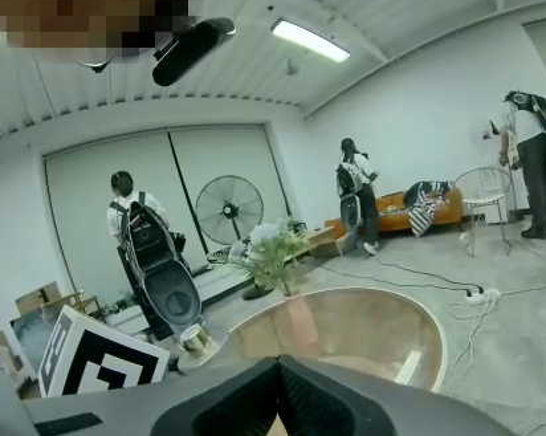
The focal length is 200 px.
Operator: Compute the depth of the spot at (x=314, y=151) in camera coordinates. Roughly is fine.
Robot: 4.00 m.
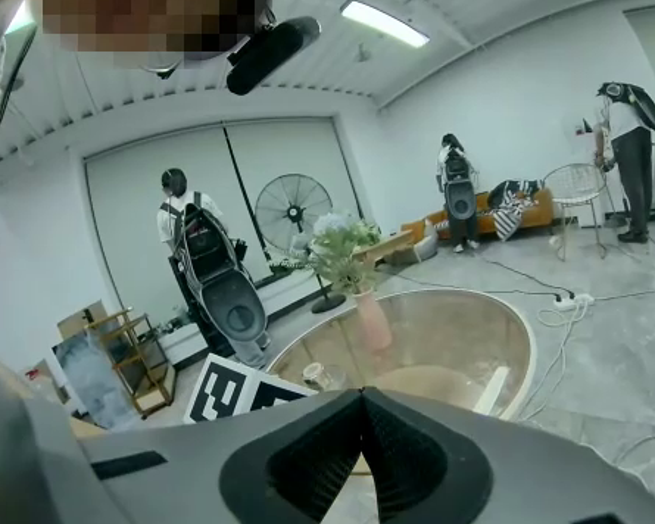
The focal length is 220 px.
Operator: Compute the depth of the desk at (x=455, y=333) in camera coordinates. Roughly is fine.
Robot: 0.56 m.
